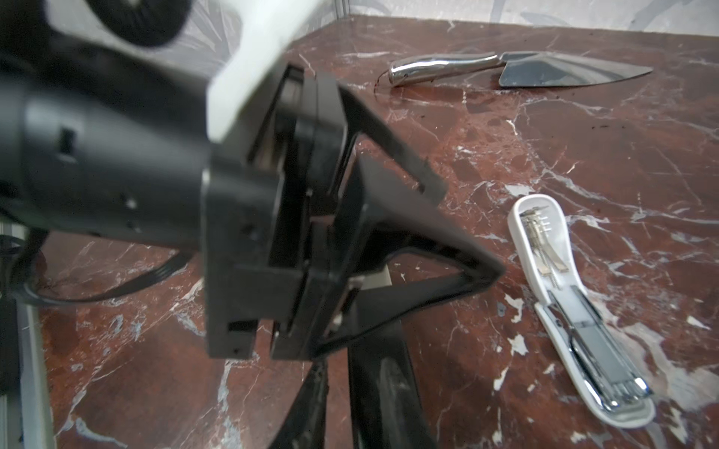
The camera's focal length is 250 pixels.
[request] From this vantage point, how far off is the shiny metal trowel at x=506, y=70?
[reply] Its depth is about 30.5cm.
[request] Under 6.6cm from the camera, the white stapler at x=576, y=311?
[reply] no
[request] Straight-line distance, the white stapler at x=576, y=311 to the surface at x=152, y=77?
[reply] My estimate is 20.7cm.
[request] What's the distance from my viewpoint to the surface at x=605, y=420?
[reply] Maybe 11.7cm.
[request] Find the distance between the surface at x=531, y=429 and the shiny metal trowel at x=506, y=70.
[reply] Looks like 33.9cm.
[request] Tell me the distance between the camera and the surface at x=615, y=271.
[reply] I'd estimate 16.2cm.
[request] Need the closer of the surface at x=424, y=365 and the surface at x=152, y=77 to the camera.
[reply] Should be the surface at x=152, y=77.
